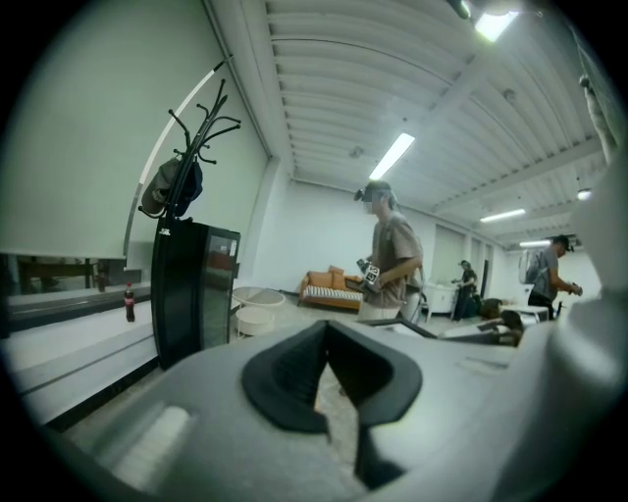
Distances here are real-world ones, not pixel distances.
(1) The spot at pixel (341, 300) from the spot at pixel (336, 151), distance? No need to be exact.
Solution: approx. 284 cm
(2) The spot at pixel (341, 300) is how far from the camera? No need to be exact.
Solution: approx. 273 cm
(3) what depth is the spot at pixel (322, 159) at
No need to be exact.
Solution: approx. 281 cm
(4) Is the spot at pixel (260, 161) more distant from the camera than 90 cm? Answer yes or no.
Solution: yes
(5) depth of the spot at pixel (360, 135)
No need to be exact.
Solution: approx. 198 cm
